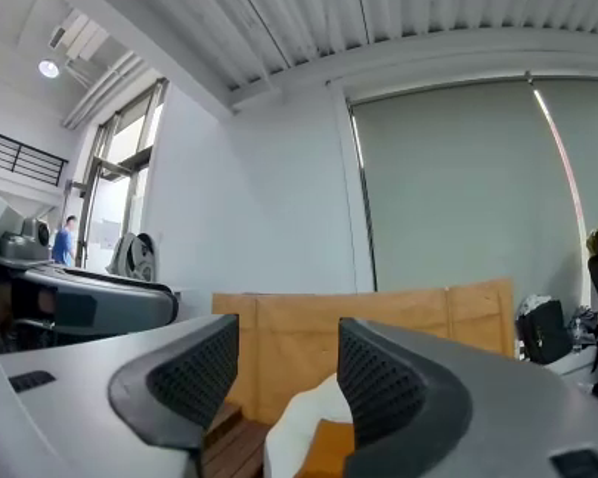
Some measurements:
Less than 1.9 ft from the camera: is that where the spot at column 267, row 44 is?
no

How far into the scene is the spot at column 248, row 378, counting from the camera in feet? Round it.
Around 5 ft.

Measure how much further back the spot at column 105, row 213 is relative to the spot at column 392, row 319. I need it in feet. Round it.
About 5 ft further away.

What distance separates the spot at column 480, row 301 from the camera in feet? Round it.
4 ft.

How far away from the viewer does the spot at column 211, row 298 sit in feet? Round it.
The camera is 5 ft from the spot at column 211, row 298.

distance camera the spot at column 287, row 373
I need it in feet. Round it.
That's 5 ft.

